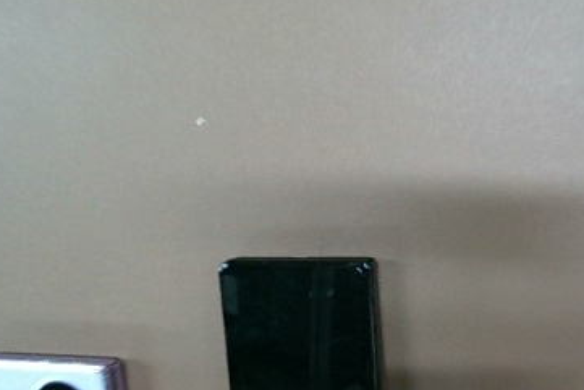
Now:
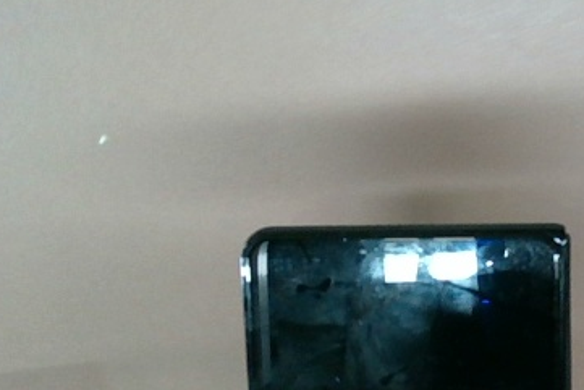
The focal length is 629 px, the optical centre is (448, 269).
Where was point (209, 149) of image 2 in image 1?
[291, 144]
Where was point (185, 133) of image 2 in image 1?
[273, 126]
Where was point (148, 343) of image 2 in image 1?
[198, 314]
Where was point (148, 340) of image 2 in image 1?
[199, 311]
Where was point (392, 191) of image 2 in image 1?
[449, 208]
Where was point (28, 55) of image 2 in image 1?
[152, 39]
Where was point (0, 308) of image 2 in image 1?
[74, 259]
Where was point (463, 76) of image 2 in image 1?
[532, 113]
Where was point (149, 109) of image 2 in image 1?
[246, 100]
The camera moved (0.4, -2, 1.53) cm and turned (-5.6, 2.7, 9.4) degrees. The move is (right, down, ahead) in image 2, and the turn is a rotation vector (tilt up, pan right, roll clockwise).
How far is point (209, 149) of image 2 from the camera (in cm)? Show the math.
In image 1: (291, 144)
Lens distortion: small
With the camera's turn undone = (291, 144) rotated by (5.6, -2.7, -9.4) degrees = (231, 108)
Parallax in y = 108 - 149 = -41 px
Pixels from centre = 108 - 269 = -161 px
Depth = (focal length · move down - pixels from centre · move ahead) / parallax = (629 · (-2) - (-161) · 1.53) / (-41) = (-1258 - (-246.33)) / (-41) = -1011.67 / (-41) = 24.7 cm
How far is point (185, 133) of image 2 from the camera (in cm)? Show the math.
In image 1: (273, 126)
Lens distortion: small
With the camera's turn undone = (273, 126) rotated by (5.6, -2.7, -9.4) degrees = (209, 92)
Parallax in y = 92 - 133 = -41 px
Pixels from centre = 92 - 269 = -177 px
Depth = (focal length · move down - pixels from centre · move ahead) / parallax = (629 · (-2) - (-177) · 1.53) / (-41) = (-1258 - (-270.81)) / (-41) = -987.19 / (-41) = 24.1 cm
